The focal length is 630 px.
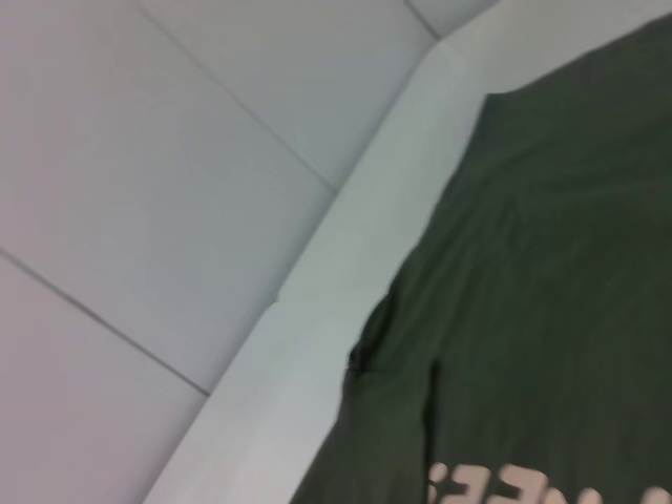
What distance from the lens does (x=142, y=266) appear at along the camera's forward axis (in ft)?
2.85

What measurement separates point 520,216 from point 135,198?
1.777 feet

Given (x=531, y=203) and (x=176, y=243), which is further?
(x=176, y=243)

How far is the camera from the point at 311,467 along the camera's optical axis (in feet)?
1.74

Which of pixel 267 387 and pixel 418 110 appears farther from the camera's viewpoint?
pixel 418 110

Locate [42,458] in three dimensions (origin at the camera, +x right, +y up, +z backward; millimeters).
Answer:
(-362, -246, -777)

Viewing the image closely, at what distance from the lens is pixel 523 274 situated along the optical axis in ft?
1.63

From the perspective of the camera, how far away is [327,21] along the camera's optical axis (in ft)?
3.53

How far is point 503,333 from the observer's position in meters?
0.47

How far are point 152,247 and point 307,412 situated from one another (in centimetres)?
37.7

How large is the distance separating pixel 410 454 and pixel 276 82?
0.72 metres

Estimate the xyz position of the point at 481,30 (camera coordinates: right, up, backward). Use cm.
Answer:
(22.2, 35.7, -102.1)

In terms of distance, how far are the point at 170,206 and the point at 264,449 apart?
1.319 ft

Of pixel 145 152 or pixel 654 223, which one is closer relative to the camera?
pixel 654 223

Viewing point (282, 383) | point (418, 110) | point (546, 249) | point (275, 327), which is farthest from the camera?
point (418, 110)

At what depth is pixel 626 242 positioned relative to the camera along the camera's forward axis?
434 millimetres

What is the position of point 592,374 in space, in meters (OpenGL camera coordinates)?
(0.148, -0.070, -0.378)

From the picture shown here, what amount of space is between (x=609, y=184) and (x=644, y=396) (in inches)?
8.09

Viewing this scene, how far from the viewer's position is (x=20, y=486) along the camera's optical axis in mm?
760

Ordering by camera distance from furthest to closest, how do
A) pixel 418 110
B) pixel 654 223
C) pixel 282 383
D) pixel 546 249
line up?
pixel 418 110
pixel 282 383
pixel 546 249
pixel 654 223

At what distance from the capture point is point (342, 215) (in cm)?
94.9

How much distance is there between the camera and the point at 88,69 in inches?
33.58

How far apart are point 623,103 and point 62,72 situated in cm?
67.4
